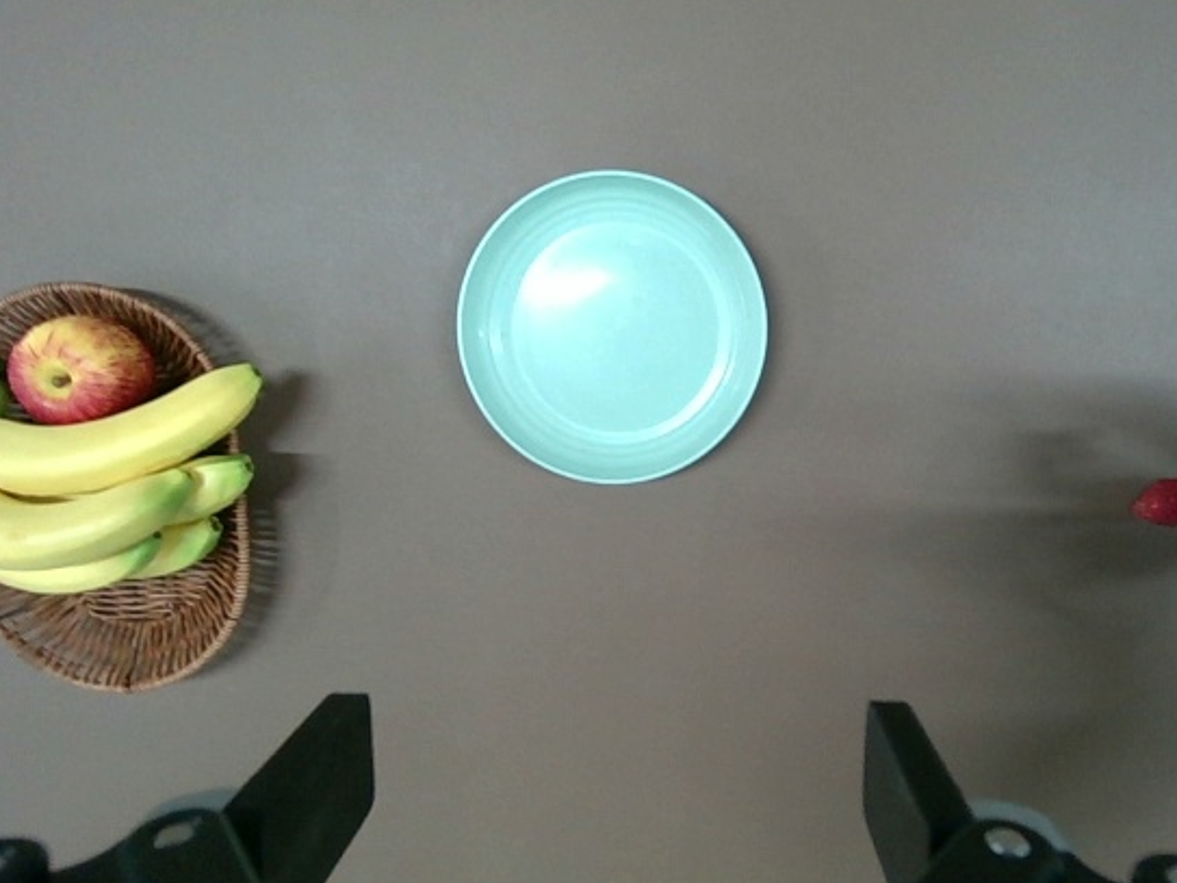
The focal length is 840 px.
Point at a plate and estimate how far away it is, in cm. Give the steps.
Position in the image: (610, 300)
Opposite edges: (612, 172), (612, 482)
Span in the image = 482 − 172 = 310 px
Actual span ≈ 19.7 cm
Depth = focal length × actual span ÷ span in the image = 840 × 19.7 ÷ 310 = 53.4 cm
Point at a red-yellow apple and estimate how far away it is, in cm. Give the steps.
Position in the image: (81, 367)
Opposite edges: (66, 315), (92, 418)
Span in the image = √((92 − 66)² + (418 − 315)²) = 106 px
Actual span ≈ 6.5 cm
Depth = focal length × actual span ÷ span in the image = 840 × 6.5 ÷ 106 = 51.5 cm
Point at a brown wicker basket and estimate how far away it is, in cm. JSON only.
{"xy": [137, 636], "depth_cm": 59.1}
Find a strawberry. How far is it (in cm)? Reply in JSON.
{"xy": [1165, 506], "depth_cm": 53.6}
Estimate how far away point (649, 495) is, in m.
0.572
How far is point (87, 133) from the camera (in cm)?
55.1
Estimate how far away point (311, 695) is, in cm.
60.4
